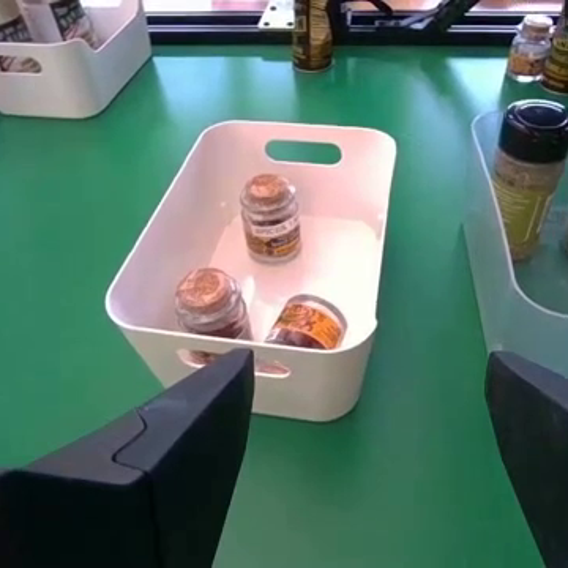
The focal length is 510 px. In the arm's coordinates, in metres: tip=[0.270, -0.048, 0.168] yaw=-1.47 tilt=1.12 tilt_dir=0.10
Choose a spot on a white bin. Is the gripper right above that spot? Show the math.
White bin: pixel (283, 379)
Spot straight below the gripper: below the picture
Offset right in the picture ≈ -0.030 m
Offset up in the picture ≈ 0.085 m
Picture right, in the arm's axes = (cos(yaw), sin(yaw)) = (cos(-1.47), sin(-1.47)) = (0.101, -0.995)
Picture up, in the arm's axes = (-sin(yaw), cos(yaw)) = (0.995, 0.101)
Move = offset right × picture right + offset up × picture up = -0.030 × (0.101, -0.995) + 0.085 × (0.995, 0.101) = (0.082, 0.038) m
New position = tip + move = (0.270, -0.048) + (0.082, 0.038) = (0.352, -0.010) m
Distance to move = √(0.082² + 0.038²) = 0.090 m
Lined up (within 0.02 m)? 0.090 ≥ 0.02, so no
